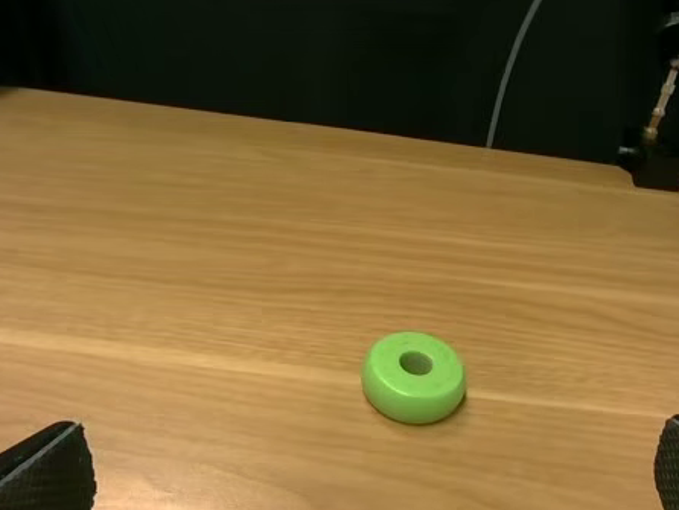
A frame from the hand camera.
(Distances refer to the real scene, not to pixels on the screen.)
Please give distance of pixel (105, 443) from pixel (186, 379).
Approx. 4.9 centimetres

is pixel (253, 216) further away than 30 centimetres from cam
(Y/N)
Y

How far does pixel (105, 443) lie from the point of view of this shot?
Approx. 26.6 centimetres

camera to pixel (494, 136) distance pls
Approx. 70.6 centimetres

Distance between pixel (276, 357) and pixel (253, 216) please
Approx. 14.9 centimetres

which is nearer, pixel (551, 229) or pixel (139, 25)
Pixel (551, 229)

